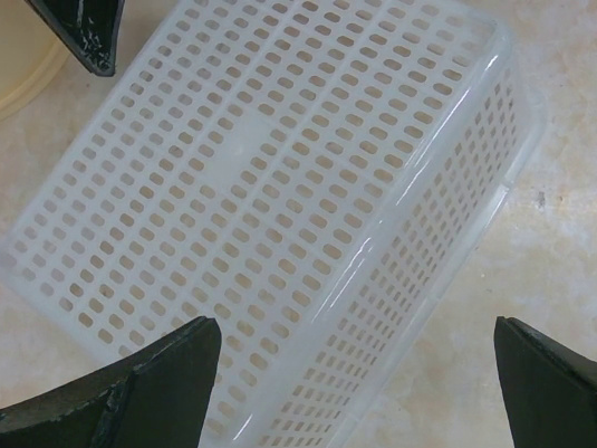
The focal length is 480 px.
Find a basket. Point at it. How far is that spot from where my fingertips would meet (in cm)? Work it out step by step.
Where the fingertips would meet: pixel (355, 331), depth ~ 14.9 cm
Basket: pixel (391, 136), depth ~ 25.7 cm
Ahead = object depth - fingertip depth = 25.7 - 14.9 = 10.8 cm
Right of the fingertips ~ 1.9 cm
Down from the fingertips ~ -8.9 cm
Straight-line distance = sqrt(ahead**2 + right**2 + down**2) = sqrt(10.8**2 + 1.9**2 + (-8.9)**2) = 14.1 cm
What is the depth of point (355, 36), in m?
0.27
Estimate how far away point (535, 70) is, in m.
0.35
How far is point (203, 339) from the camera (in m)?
0.13
